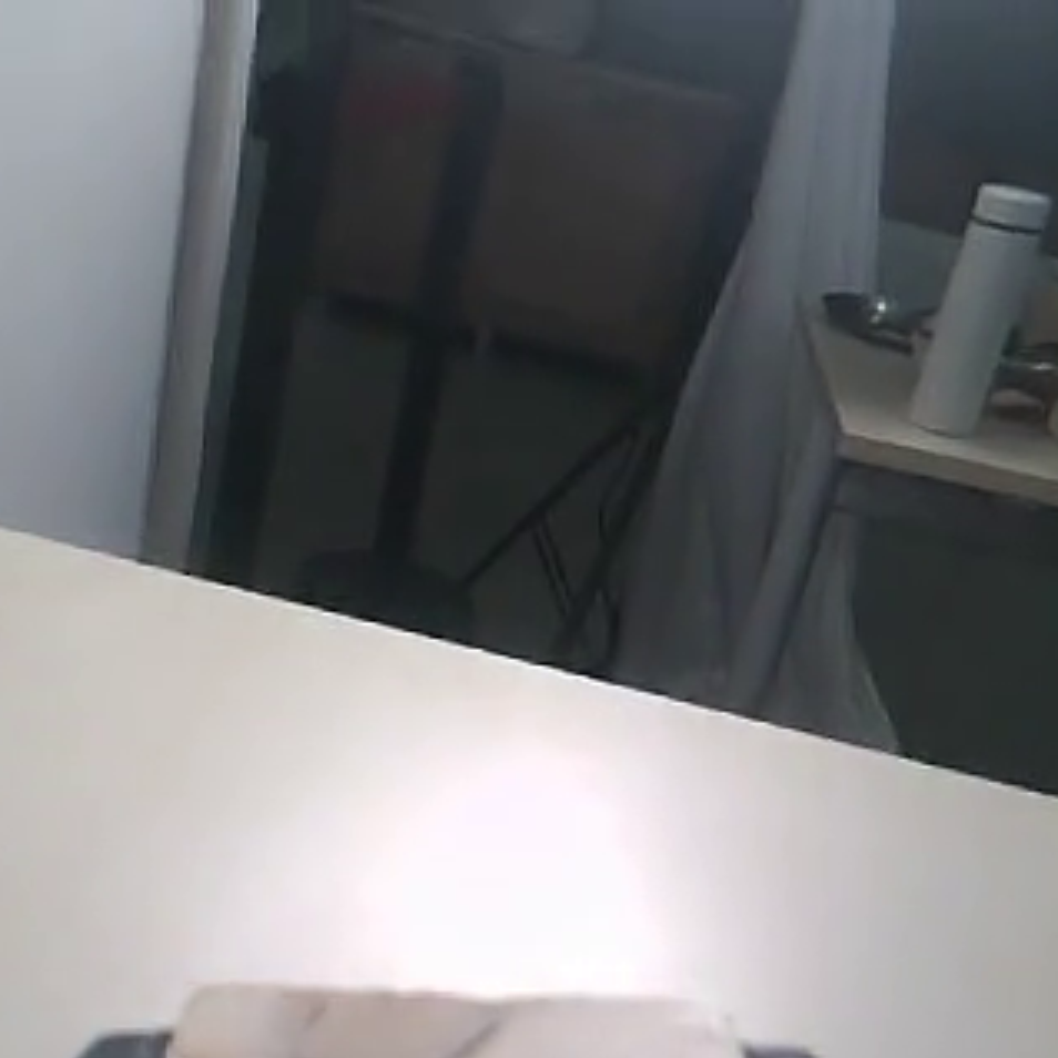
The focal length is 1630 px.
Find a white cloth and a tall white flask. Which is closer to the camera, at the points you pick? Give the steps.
White cloth: pixel (733, 540), depth ~ 235.3 cm
Tall white flask: pixel (983, 297), depth ~ 155.0 cm
Comparison: 155.0 < 235.3
Answer: tall white flask
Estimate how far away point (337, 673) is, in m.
0.848
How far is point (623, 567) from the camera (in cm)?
267.7
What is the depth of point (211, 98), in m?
1.353
